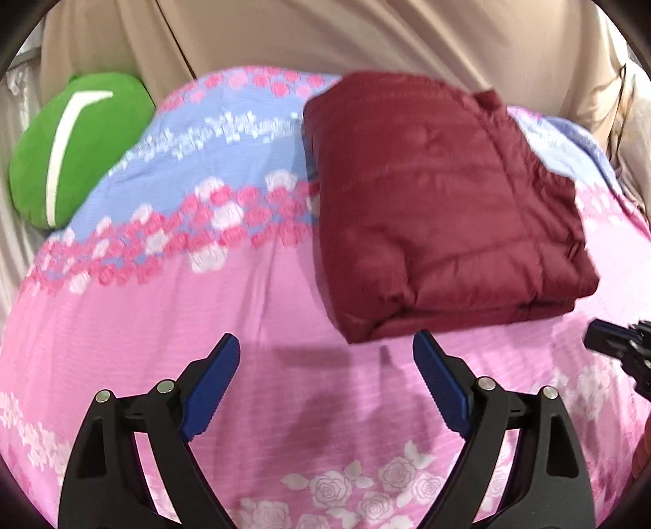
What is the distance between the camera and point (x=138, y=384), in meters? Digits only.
0.130

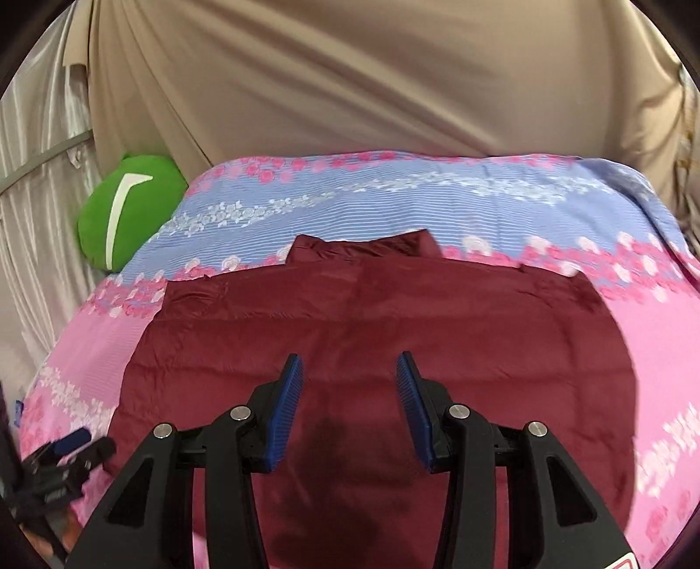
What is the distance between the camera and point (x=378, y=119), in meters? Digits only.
0.449

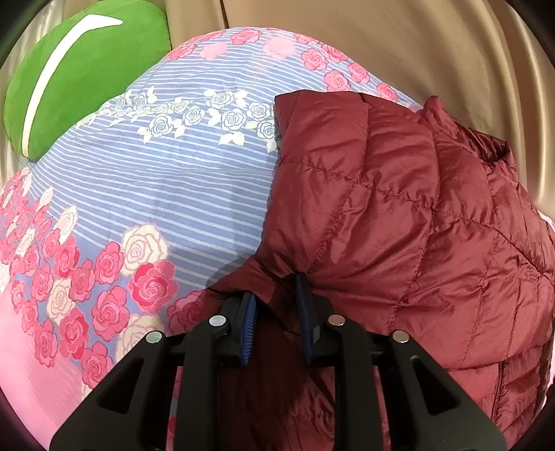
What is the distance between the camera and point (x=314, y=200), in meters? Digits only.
0.112

